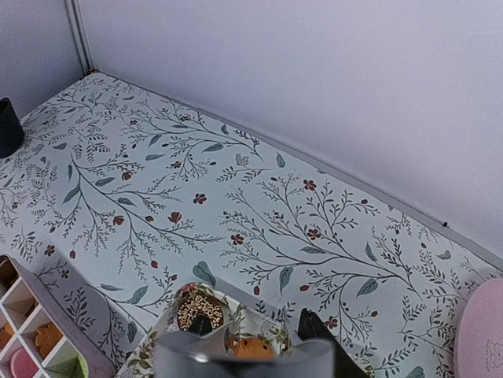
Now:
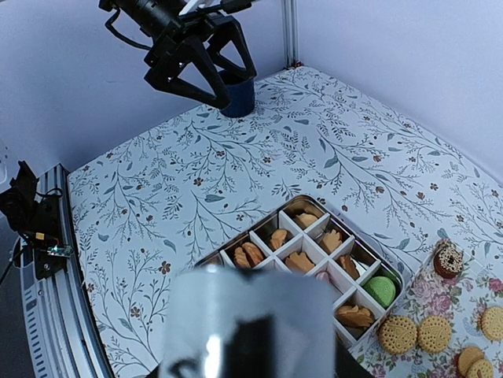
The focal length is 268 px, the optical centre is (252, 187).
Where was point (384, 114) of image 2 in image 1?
[159, 111]
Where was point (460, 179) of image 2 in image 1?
[247, 178]
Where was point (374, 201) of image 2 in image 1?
[108, 238]
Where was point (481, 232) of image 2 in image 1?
[275, 254]
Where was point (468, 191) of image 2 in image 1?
[260, 193]
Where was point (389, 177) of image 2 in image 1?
[135, 199]
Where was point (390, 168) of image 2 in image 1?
[139, 186]
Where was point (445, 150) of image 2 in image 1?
[232, 140]
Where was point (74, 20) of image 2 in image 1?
out of view
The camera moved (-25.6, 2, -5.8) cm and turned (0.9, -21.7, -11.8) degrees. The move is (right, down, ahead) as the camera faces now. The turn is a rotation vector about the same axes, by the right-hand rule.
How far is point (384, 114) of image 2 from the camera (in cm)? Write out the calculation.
Match in image 1: (159, 111)
Lens distortion: too large to triangulate
Depth by eye: about 53.4 cm
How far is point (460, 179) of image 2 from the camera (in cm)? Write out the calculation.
Match in image 1: (247, 178)
Lens distortion: too large to triangulate
Depth by eye: about 39.3 cm
